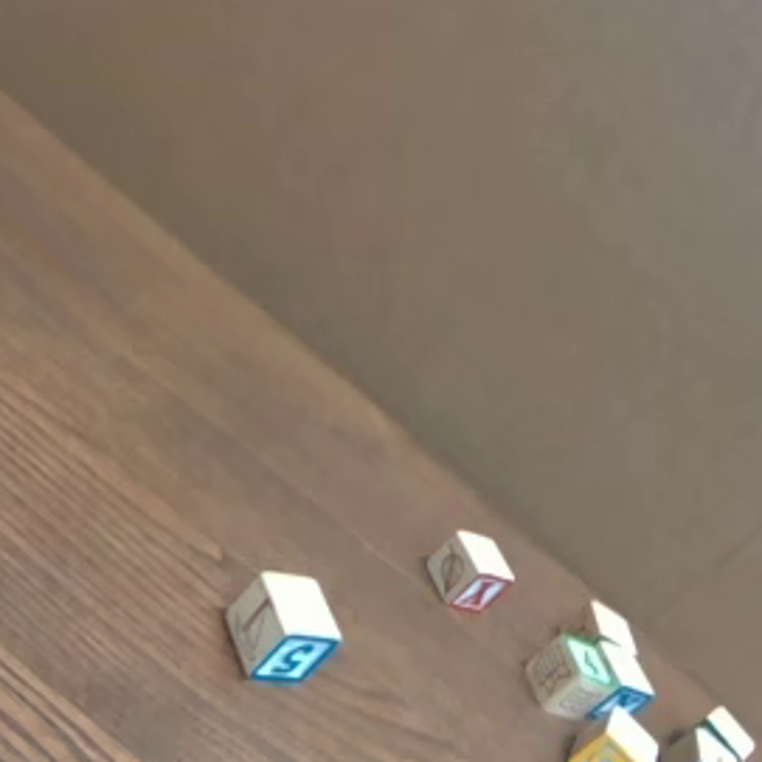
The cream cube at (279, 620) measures 3.8 cm across.
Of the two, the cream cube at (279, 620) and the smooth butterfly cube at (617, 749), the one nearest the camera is the cream cube.
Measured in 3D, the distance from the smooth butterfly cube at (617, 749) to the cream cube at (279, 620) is 20.1 cm.
